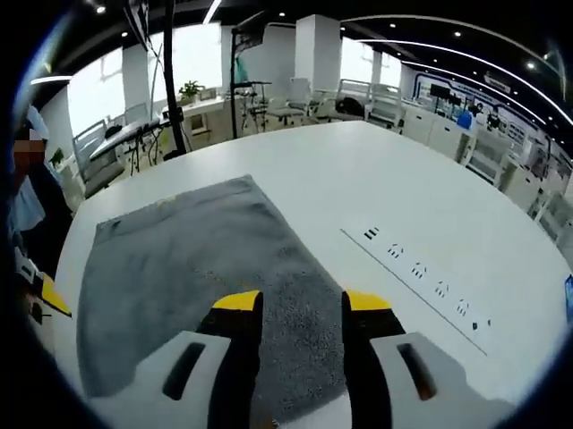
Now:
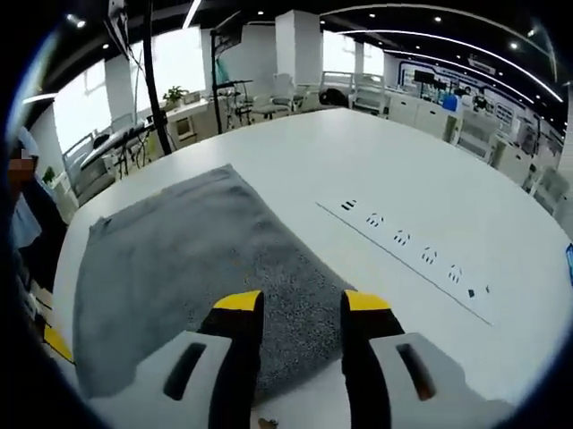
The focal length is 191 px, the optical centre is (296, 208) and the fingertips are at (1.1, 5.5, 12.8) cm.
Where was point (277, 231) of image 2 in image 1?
[303, 259]
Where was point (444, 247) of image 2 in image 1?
[455, 280]
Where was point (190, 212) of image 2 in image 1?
[208, 225]
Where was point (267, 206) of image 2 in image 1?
[291, 229]
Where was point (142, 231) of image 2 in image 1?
[155, 237]
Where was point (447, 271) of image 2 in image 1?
[456, 304]
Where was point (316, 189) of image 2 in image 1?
[334, 208]
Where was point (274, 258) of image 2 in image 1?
[299, 288]
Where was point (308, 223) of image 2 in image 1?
[333, 252]
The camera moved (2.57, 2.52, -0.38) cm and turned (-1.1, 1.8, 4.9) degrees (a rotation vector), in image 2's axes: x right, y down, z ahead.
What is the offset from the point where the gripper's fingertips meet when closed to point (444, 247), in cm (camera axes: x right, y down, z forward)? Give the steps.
In image 1: (455, 280)
Lens distortion: too large to triangulate
Depth by eye ≈ 18.0 cm
Right of the camera ≈ 18.3 cm
Down from the camera ≈ 4.8 cm
From the fingertips = (right, down, depth) − fingertips = (18.3, 4.8, 18.0) − (1.1, 5.5, 12.8) = (17.2, -0.7, 5.2) cm
Between the fingers? no
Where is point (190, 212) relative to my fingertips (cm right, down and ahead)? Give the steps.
In image 1: (208, 225)
Lens distortion: too large to triangulate
Depth by eye ≈ 24.8 cm
Right of the camera ≈ -15.6 cm
Down from the camera ≈ 0.5 cm
From the fingertips = (right, down, depth) − fingertips = (-15.6, 0.5, 24.8) − (1.1, 5.5, 12.8) = (-16.7, -5.0, 12.0) cm
Between the fingers? no
